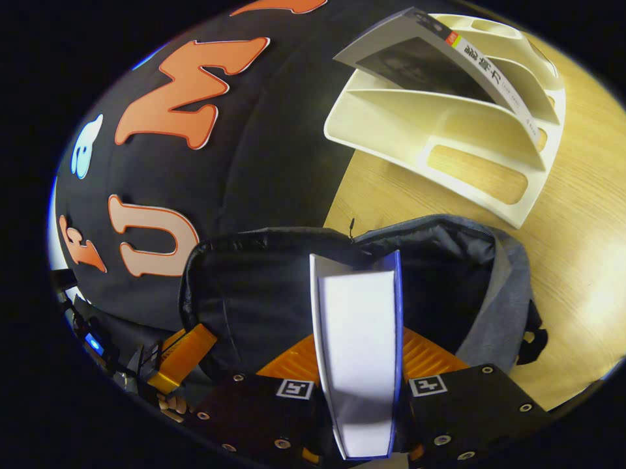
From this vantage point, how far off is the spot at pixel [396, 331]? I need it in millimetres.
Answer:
75
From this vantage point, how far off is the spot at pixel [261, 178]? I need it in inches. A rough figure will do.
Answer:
21
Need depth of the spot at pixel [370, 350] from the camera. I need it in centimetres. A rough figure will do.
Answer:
7
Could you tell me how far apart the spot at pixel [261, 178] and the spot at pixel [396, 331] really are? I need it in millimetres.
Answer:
542
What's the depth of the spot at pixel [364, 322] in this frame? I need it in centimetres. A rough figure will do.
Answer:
8
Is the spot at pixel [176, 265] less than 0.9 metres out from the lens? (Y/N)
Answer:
Y
